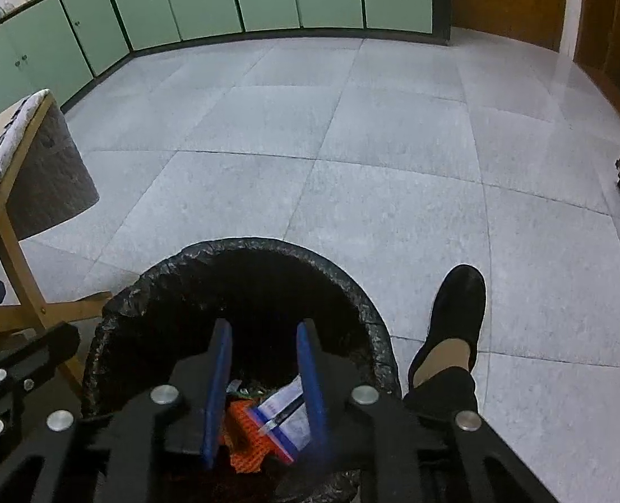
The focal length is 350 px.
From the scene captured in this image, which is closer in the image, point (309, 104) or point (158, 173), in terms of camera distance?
point (158, 173)

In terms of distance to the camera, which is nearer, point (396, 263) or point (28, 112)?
point (28, 112)

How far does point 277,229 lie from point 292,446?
536 millimetres

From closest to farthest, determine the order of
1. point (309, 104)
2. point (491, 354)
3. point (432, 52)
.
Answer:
point (491, 354), point (309, 104), point (432, 52)

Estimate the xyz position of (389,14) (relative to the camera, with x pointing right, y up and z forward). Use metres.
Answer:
(0.454, 1.213, 1.442)

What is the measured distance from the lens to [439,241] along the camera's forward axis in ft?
2.452

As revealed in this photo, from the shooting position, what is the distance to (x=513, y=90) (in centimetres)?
118.8

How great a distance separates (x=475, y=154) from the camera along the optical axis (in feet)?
3.029

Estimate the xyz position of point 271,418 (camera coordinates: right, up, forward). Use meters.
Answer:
(-0.041, -0.196, 0.369)

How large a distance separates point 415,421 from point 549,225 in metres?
0.913

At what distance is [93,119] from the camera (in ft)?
4.521

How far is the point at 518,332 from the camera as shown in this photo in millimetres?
593

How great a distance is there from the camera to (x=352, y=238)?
77.2 cm

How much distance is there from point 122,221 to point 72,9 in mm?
1675

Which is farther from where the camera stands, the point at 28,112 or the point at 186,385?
the point at 28,112

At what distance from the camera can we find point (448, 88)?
3.911ft

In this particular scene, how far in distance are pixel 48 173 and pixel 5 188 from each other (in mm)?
305

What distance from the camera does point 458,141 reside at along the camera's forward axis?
968 mm

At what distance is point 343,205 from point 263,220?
19.8 cm

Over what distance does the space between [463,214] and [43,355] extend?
85.3 cm

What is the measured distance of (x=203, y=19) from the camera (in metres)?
1.663

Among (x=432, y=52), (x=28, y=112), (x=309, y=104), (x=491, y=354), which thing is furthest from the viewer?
(x=432, y=52)

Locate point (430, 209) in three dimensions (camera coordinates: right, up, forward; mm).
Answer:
(299, 102, 805)
